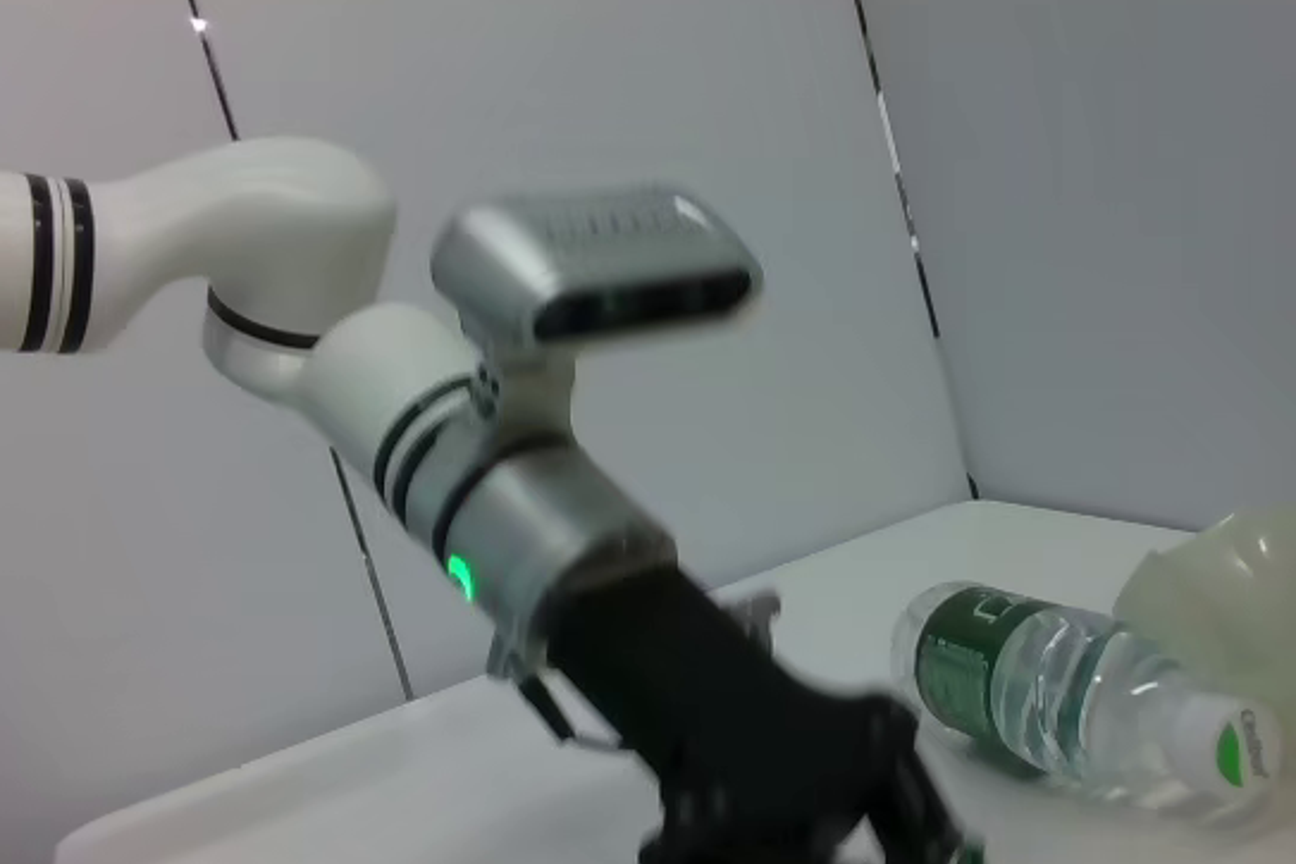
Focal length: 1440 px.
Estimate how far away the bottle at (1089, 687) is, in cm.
49.9
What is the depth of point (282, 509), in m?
0.842
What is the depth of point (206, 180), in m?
0.499
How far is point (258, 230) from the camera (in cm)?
50.1
